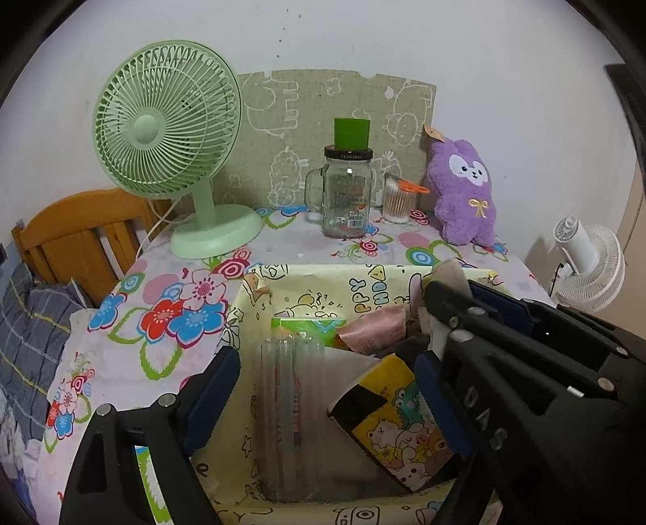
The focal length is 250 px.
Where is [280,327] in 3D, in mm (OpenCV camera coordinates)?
(-31, 31, 166)

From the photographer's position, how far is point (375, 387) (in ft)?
0.377

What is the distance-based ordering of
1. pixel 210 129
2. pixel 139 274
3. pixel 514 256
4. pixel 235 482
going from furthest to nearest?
pixel 514 256
pixel 139 274
pixel 210 129
pixel 235 482

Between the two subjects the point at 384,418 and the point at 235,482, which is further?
the point at 384,418

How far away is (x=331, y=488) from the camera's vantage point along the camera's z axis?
101 mm

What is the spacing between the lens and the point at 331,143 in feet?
1.370

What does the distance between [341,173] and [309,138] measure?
15.3 centimetres

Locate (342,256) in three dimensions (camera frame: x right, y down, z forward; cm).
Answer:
(2.3, -3.6, 35.1)

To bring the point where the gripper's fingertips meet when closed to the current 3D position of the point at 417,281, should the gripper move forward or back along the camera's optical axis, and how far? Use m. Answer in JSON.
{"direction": "forward", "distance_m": 0.039}

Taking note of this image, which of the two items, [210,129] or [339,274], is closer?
[339,274]

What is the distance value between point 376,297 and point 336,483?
0.412ft

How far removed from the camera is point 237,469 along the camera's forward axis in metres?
0.088

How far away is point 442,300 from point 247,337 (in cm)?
10.9

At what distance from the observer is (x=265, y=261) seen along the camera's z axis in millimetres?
338

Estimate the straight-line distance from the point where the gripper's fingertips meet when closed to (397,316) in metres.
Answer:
0.045

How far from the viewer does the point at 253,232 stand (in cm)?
39.0

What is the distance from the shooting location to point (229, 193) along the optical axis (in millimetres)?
468

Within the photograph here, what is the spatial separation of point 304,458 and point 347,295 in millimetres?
110

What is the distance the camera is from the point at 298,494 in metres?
0.099

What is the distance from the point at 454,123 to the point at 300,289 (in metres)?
0.481

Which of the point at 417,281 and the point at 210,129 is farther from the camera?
the point at 210,129

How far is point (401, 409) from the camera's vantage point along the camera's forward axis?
4.32 inches

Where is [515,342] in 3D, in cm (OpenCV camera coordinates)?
(6.1, 1.9, 6.2)

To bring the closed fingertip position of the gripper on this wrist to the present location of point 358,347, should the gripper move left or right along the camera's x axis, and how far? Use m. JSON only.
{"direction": "right", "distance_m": 0.019}

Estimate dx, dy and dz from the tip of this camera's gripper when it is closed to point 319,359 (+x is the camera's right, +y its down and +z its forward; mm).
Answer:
(-3, 8, 2)

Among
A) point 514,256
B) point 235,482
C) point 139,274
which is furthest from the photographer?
point 514,256

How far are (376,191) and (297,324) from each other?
1.282 ft
